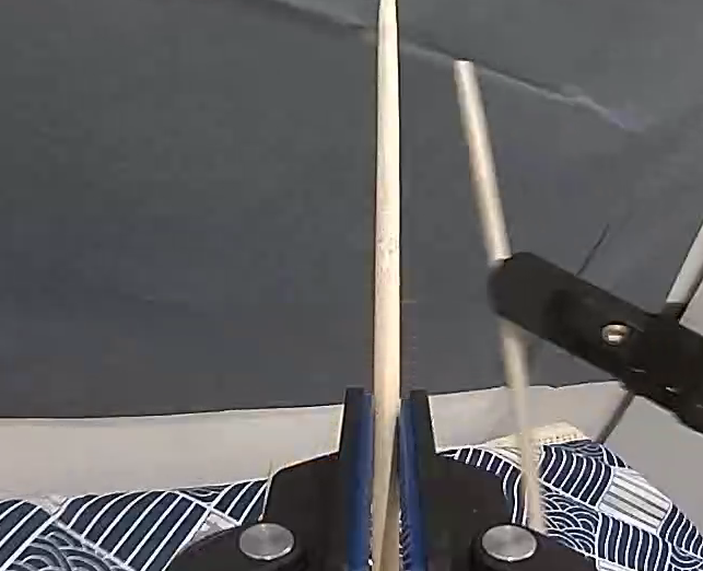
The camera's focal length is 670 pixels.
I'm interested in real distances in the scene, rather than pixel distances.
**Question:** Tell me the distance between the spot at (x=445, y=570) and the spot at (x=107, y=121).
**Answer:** Around 13 inches

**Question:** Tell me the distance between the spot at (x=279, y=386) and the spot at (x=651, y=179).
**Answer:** Around 17 inches

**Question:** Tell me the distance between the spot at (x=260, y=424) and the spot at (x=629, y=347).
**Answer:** Around 17 inches

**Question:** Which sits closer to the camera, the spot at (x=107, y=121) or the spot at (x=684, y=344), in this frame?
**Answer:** The spot at (x=684, y=344)

